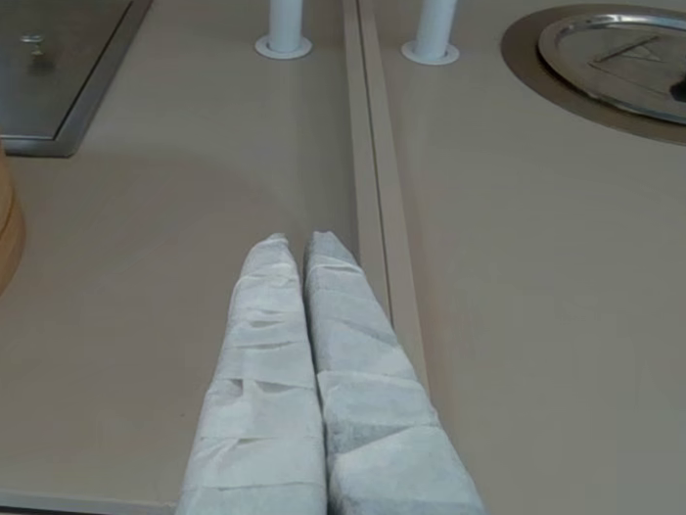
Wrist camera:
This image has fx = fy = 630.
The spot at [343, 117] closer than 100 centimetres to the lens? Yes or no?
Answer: yes
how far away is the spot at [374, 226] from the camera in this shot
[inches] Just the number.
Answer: 16.2
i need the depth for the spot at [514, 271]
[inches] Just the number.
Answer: 16.1
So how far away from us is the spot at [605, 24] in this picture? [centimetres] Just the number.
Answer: 65.5
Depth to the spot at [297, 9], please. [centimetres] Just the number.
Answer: 58.4
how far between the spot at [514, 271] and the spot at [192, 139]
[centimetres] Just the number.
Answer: 25.6
